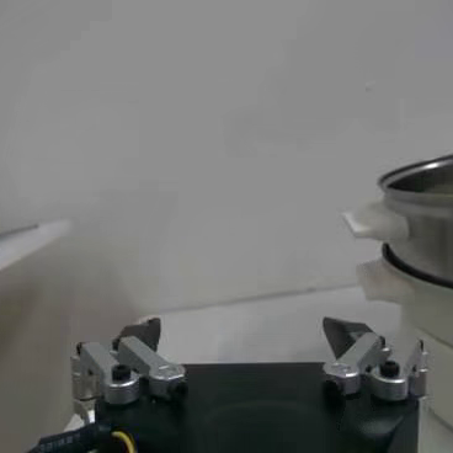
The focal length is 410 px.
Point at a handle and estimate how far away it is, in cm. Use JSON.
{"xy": [374, 222], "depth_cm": 36.3}
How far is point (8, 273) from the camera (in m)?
0.79
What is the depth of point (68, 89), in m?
0.69
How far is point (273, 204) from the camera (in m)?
0.70
